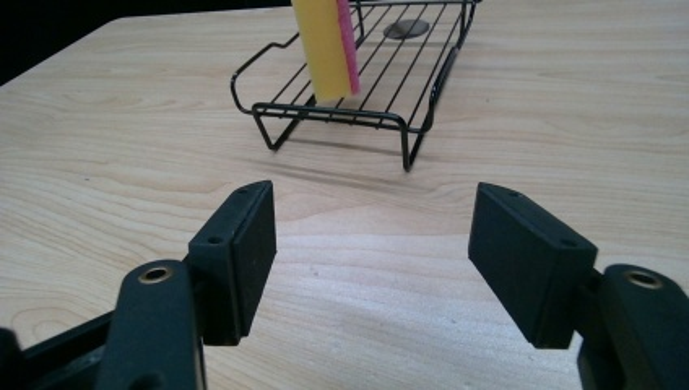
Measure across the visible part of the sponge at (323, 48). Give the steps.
Physical size: about 3.0 cm
Opposite edges: (305, 51), (353, 44)
Size in the image = sqrt((353 - 305)^2 + (51 - 44)^2) = 49 px
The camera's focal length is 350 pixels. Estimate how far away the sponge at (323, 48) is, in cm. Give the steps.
Distance from the camera = focal length * physical size / size in the image = 350 * 3.0 / 49 = 21.4 cm
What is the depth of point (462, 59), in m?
0.316
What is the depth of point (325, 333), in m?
0.172
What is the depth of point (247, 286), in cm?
7.6
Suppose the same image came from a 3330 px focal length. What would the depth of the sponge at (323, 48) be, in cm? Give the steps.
Distance from the camera = focal length * physical size / size in the image = 3330 * 3.0 / 49 = 203.9 cm
